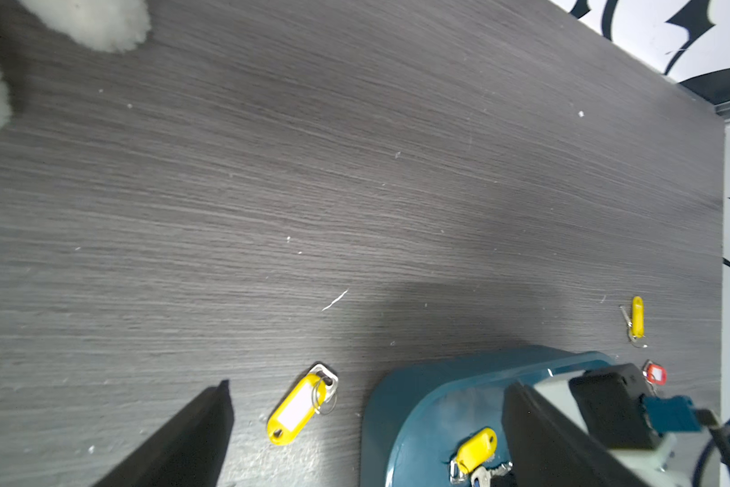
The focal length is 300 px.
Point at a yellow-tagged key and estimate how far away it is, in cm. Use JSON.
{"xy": [475, 451], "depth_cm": 26.5}
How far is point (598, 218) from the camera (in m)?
0.378
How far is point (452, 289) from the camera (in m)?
0.279
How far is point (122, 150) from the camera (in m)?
0.182
